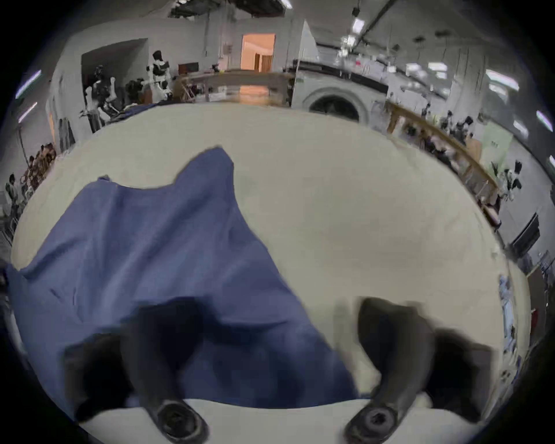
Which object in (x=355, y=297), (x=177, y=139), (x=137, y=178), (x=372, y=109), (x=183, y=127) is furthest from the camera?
(x=372, y=109)

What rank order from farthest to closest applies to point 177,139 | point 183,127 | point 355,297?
point 183,127, point 177,139, point 355,297

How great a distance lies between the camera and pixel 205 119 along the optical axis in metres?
0.373

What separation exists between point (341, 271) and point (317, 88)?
1100 millimetres

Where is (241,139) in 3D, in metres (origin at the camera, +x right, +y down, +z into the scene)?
(-0.067, -0.155, 0.279)

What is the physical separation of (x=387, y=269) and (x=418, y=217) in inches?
5.03

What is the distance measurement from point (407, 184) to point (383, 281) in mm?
231

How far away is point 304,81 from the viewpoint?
759 millimetres

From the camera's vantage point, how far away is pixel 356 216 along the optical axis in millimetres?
171

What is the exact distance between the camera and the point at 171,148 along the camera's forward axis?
0.248 m

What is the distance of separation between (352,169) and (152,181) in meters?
0.304

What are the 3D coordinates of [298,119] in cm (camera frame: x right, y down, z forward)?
(6.1, -30.3, 42.2)

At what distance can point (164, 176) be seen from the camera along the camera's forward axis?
0.622ft

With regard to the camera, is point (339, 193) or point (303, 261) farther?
point (339, 193)

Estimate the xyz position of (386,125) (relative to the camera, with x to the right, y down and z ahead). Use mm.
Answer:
(742, -663, 835)

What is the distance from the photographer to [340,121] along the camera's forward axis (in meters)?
0.498

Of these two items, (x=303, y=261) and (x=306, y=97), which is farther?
(x=306, y=97)

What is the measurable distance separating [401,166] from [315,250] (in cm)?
33.9

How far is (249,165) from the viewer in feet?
0.713

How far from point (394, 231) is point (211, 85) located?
1.611m

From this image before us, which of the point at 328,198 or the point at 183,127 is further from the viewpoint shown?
the point at 183,127

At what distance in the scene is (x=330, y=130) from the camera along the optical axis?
1.246 ft

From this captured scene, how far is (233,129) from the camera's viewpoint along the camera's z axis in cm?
31.6
